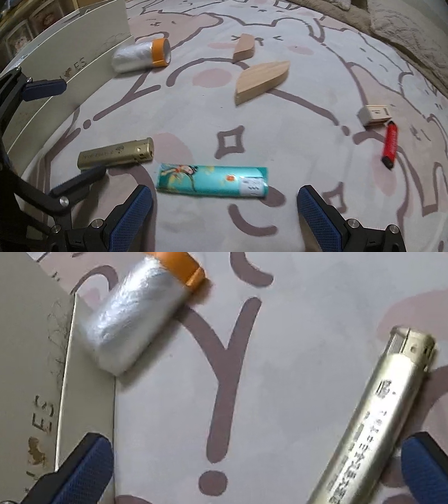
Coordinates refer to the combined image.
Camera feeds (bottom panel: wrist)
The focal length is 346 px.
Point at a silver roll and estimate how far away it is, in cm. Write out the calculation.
Location: (137, 313)
Edge pixels: (116, 286), (164, 327)
Apparent size = sqrt((164 - 116)^2 + (327 - 286)^2) = 63 px
True size ≈ 3.9 cm
Depth = focal length * true size / apparent size = 346 * 3.9 / 63 = 21.4 cm
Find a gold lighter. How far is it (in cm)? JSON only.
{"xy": [371, 430], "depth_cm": 11.5}
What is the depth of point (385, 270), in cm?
16.2
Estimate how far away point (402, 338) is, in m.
0.127
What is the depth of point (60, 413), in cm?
15.6
